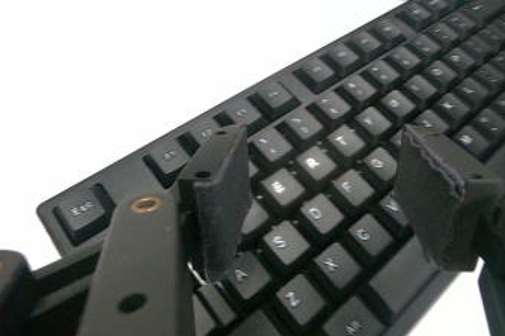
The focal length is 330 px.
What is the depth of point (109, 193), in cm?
13.0
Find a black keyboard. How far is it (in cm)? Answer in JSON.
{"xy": [490, 71], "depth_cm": 18.4}
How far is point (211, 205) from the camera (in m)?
0.079
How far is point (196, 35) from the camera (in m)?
0.204
